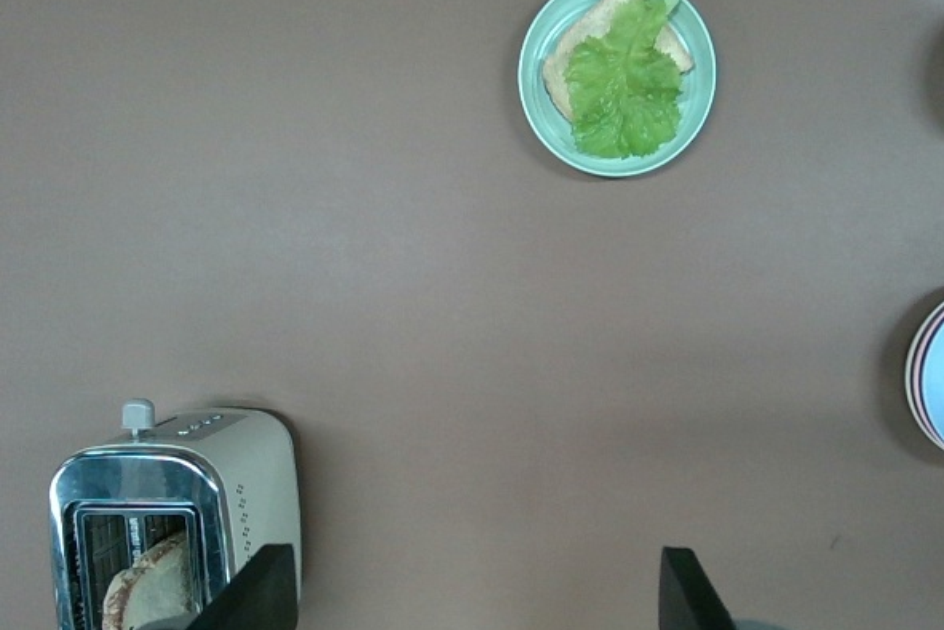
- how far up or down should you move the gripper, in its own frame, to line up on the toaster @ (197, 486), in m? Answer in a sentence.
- The gripper's vertical error to the toaster @ (197, 486), expressed in its own frame, is 0.080 m down.
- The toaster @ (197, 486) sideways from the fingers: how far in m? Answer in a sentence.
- With respect to the gripper tips, the lateral displacement of the toaster is 0.253 m left.
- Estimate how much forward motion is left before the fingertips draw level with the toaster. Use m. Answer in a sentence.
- The toaster lies ahead of the gripper tips, along the gripper axis, by 0.337 m.
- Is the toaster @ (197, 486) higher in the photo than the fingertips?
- Yes.
